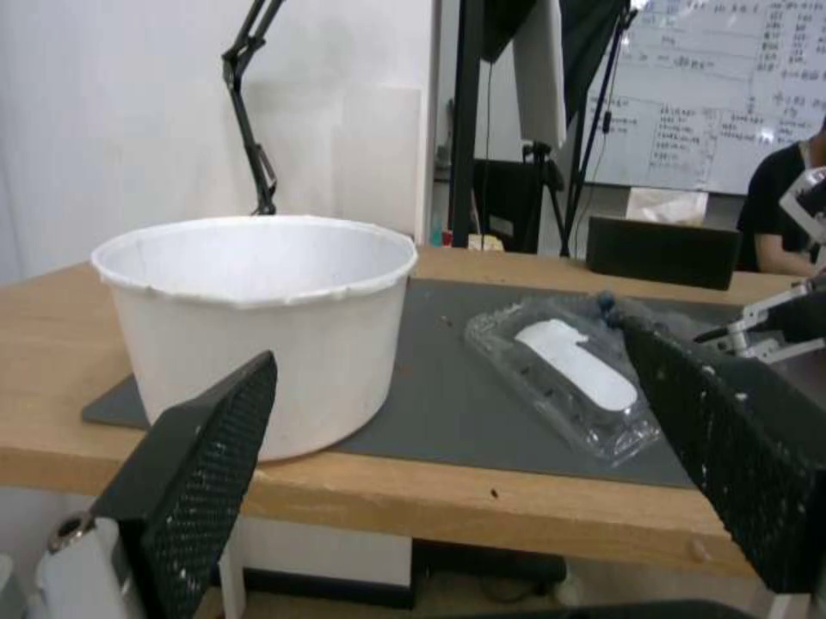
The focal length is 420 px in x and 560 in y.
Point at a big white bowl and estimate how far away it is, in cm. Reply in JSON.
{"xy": [258, 319], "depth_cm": 22.6}
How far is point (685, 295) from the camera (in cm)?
66.0
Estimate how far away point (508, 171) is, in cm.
255.2
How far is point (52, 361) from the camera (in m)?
0.371
